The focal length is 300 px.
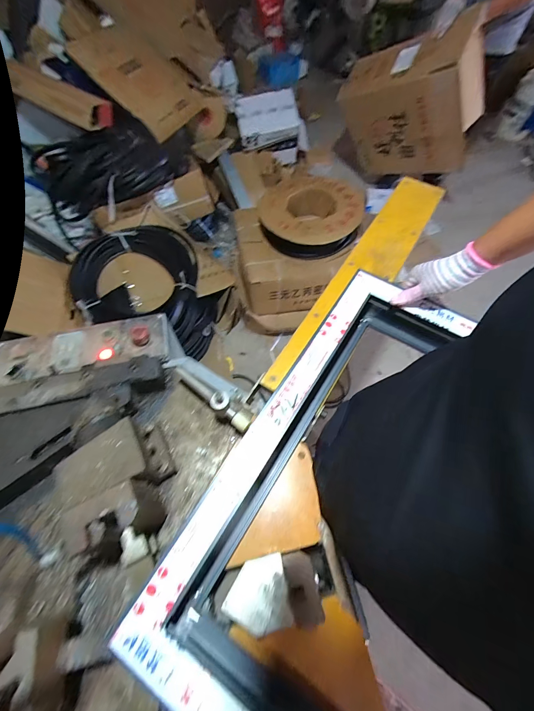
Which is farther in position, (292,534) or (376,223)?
(376,223)

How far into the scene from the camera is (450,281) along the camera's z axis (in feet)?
1.640

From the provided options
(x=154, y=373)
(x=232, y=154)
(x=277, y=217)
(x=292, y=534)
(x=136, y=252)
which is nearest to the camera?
(x=292, y=534)

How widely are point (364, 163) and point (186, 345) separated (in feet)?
5.531

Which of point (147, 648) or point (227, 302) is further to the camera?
point (227, 302)

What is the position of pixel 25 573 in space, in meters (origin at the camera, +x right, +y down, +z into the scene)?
(-0.324, 0.293, 0.409)

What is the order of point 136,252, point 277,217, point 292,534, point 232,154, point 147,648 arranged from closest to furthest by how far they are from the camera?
point 147,648
point 292,534
point 277,217
point 136,252
point 232,154

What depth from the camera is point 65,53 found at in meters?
1.361

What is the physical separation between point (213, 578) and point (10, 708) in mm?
213

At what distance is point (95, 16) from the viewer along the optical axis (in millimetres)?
1438

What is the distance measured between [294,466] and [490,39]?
2.345 metres

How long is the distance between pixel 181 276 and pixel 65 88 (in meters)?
0.861

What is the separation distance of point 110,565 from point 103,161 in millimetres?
1610

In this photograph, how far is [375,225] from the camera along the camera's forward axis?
763 mm

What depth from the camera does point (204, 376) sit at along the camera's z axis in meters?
0.603

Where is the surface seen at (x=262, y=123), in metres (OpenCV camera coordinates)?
(-0.025, -1.405, 1.837)

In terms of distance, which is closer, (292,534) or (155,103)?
(292,534)

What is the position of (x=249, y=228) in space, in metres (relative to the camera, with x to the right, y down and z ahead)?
(-0.085, -0.618, 1.476)

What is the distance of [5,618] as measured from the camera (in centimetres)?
40.7

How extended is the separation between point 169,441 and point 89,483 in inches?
5.46

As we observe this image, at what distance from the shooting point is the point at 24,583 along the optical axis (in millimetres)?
406

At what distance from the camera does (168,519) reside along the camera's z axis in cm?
45.8

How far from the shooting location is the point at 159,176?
1468 millimetres
